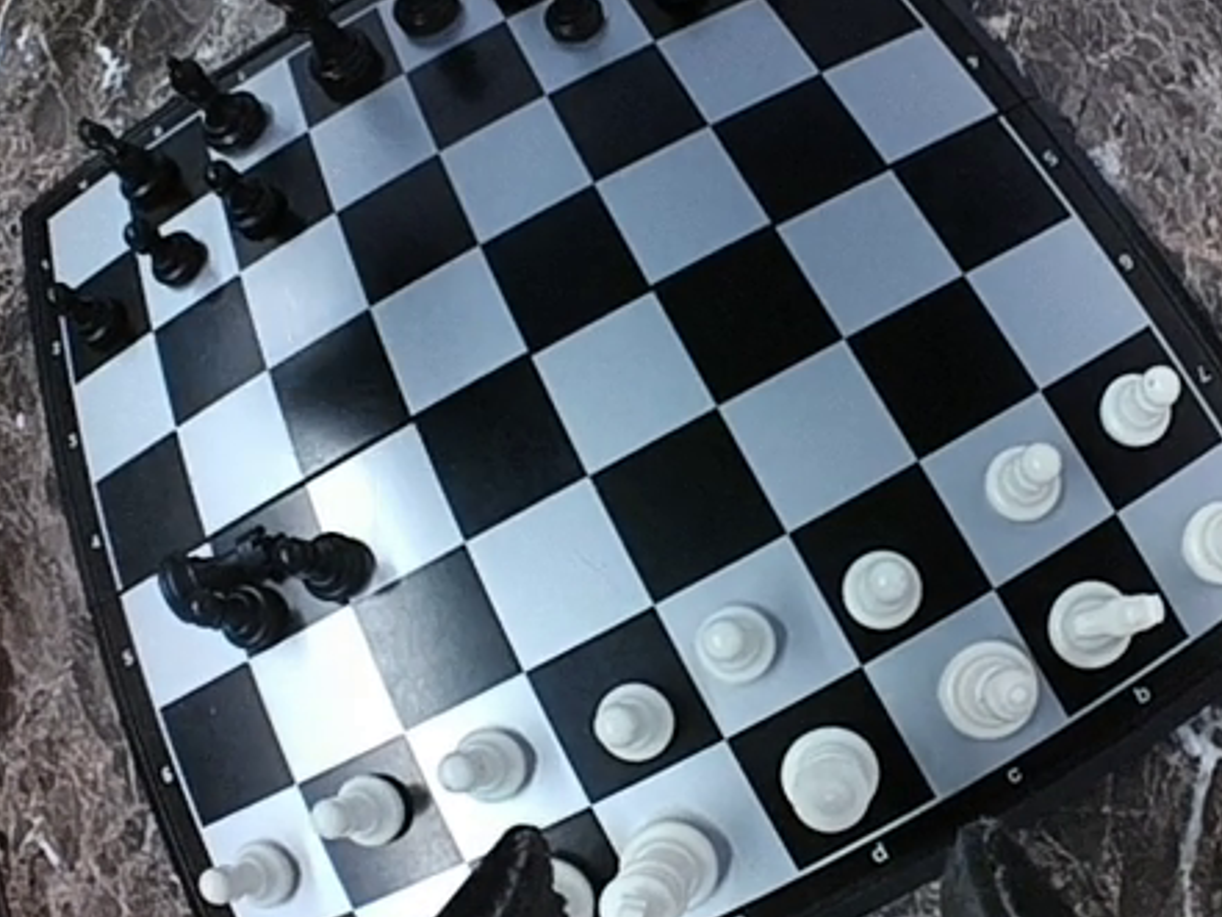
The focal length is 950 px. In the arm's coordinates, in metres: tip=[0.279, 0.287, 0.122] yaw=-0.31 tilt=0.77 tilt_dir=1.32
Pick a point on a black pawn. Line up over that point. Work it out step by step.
Black pawn: pixel (236, 117)
Going straight down, the gripper lands at: (780, 795)
Gap right in the image ~ -0.149 m
Gap up in the image ~ 0.167 m
Image right, in the arm's axes = (cos(yaw), sin(yaw)) = (cos(-0.31), sin(-0.31)) = (0.952, -0.305)
Image up, in the arm's axes = (-sin(yaw), cos(yaw)) = (0.305, 0.952)
Move = gap right * image right + gap up * image up = -0.149 * (0.952, -0.305) + 0.167 * (0.305, 0.952) = (-0.091, 0.204) m
Goal = tip + move = (0.279, 0.287) + (-0.091, 0.204) = (0.188, 0.491) m
Length of the move = sqrt((-0.091)**2 + 0.204**2) = 0.223 m
Lined up to begin with (within 0.02 m)? 0.223 >= 0.02, so no
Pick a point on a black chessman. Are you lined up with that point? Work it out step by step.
Black chessman: pixel (347, 67)
Going straight down, the gripper lands at: (780, 795)
Gap right in the image ~ -0.116 m
Gap up in the image ~ 0.179 m
Image right, in the arm's axes = (cos(yaw), sin(yaw)) = (cos(-0.31), sin(-0.31)) = (0.952, -0.305)
Image up, in the arm's axes = (-sin(yaw), cos(yaw)) = (0.305, 0.952)
Move = gap right * image right + gap up * image up = -0.116 * (0.952, -0.305) + 0.179 * (0.305, 0.952) = (-0.056, 0.206) m
Goal = tip + move = (0.279, 0.287) + (-0.056, 0.206) = (0.223, 0.493) m
Length of the move = sqrt((-0.056)**2 + 0.206**2) = 0.213 m
Lined up (within 0.02 m)? 0.213 >= 0.02, so no
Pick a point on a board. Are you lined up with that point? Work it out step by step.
Board: pixel (644, 325)
Going straight down, the gripper lands at: (780, 795)
Gap right in the image ~ -0.029 m
Gap up in the image ~ 0.101 m
Image right, in the arm's axes = (cos(yaw), sin(yaw)) = (cos(-0.31), sin(-0.31)) = (0.952, -0.305)
Image up, in the arm's axes = (-sin(yaw), cos(yaw)) = (0.305, 0.952)
Move = gap right * image right + gap up * image up = -0.029 * (0.952, -0.305) + 0.101 * (0.305, 0.952) = (0.003, 0.105) m
Goal = tip + move = (0.279, 0.287) + (0.003, 0.105) = (0.282, 0.392) m
Length of the move = sqrt(0.003**2 + 0.105**2) = 0.105 m
Lined up (within 0.02 m)? 0.105 >= 0.02, so no
